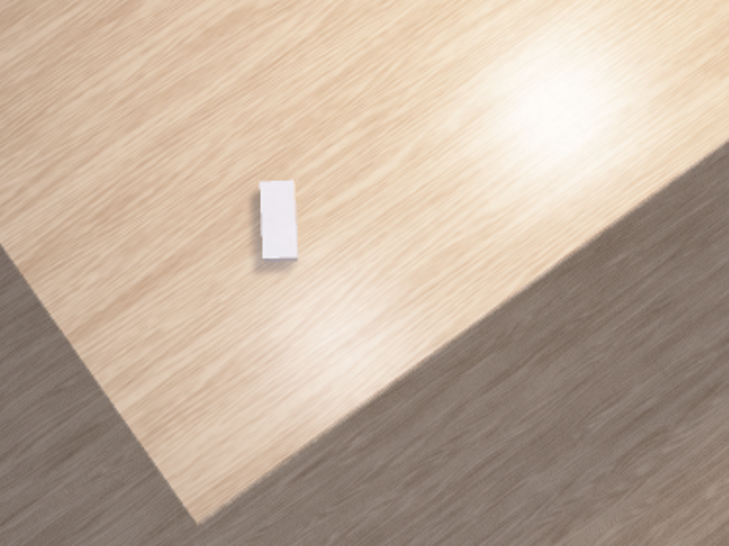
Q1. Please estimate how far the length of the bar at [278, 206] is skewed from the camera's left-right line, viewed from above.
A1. 87 degrees

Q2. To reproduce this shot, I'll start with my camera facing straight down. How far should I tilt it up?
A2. 10 degrees

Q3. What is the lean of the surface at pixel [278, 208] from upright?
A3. 90 degrees

